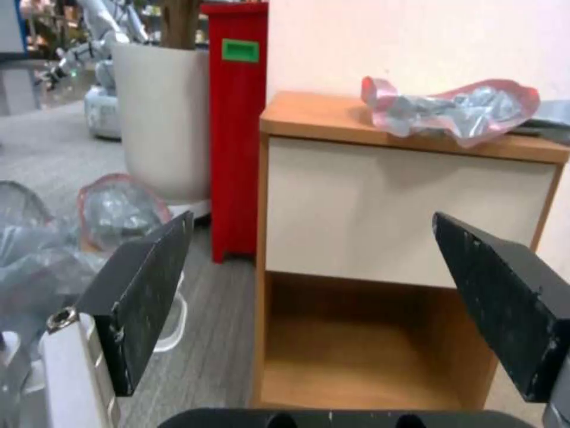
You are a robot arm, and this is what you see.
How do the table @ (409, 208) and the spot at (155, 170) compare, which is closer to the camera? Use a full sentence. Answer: For the table @ (409, 208) versus the spot at (155, 170), closer to the camera is the table @ (409, 208).
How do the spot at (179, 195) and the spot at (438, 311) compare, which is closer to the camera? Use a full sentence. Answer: For the spot at (179, 195) versus the spot at (438, 311), closer to the camera is the spot at (438, 311).
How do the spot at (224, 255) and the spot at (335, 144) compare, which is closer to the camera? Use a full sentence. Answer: For the spot at (224, 255) versus the spot at (335, 144), closer to the camera is the spot at (335, 144).
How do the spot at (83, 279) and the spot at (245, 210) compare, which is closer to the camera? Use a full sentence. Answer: For the spot at (83, 279) versus the spot at (245, 210), closer to the camera is the spot at (83, 279).
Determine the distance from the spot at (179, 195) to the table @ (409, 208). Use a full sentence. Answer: The segment joining the spot at (179, 195) and the table @ (409, 208) has a length of 0.813 meters.
